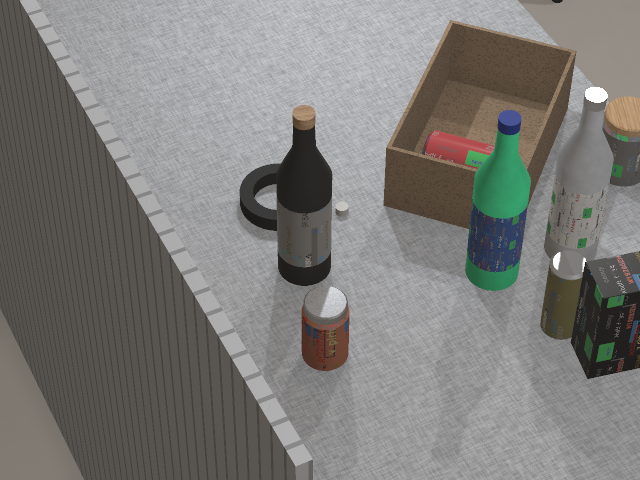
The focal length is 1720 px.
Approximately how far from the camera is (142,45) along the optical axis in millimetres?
2775

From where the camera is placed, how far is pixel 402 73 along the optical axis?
2733 millimetres

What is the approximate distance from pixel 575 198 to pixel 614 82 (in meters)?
1.732

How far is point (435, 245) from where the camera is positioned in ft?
8.150

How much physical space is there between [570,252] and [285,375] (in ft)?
1.370

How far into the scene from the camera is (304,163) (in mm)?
2275

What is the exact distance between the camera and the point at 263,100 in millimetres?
2689

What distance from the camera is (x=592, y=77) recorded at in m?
4.034

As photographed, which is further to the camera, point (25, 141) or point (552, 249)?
point (25, 141)

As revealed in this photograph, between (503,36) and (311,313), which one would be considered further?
(503,36)

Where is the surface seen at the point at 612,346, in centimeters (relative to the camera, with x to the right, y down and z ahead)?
(38.9, 14.1, 227.9)

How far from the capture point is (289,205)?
2.316 meters

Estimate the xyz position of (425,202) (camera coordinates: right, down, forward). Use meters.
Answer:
(0.154, -0.055, 2.499)

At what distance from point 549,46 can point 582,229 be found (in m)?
0.343

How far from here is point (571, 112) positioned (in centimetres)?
267.4

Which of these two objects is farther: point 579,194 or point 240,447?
point 579,194

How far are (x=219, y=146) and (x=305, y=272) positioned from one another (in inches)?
12.28
